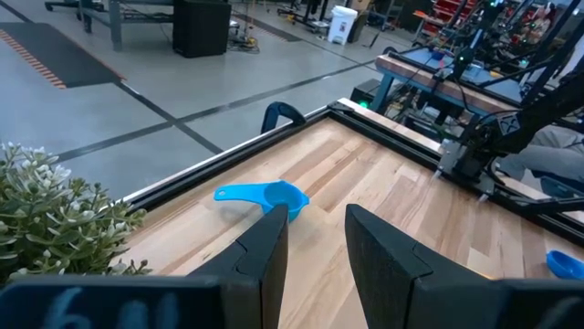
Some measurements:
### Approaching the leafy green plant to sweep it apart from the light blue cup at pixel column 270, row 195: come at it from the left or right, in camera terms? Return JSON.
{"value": "right"}

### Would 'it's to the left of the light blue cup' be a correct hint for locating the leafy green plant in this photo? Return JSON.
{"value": "yes"}

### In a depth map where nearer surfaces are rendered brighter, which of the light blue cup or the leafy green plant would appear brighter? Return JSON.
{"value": "the leafy green plant"}

